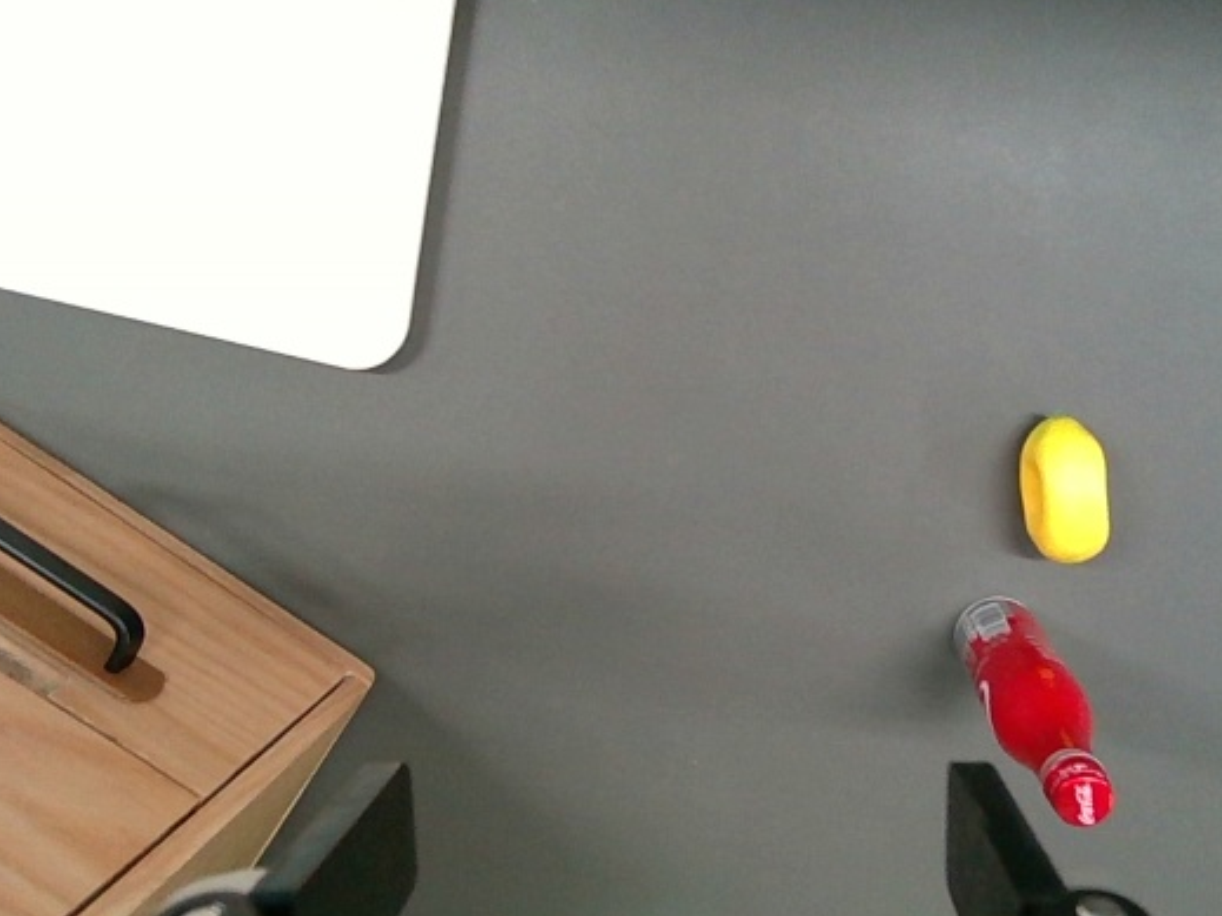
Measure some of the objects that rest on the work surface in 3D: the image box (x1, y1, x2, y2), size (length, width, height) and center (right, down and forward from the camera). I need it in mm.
1. yellow soap bar: [1020, 417, 1109, 563], [80, 43, 49], [259, 15, 501] mm

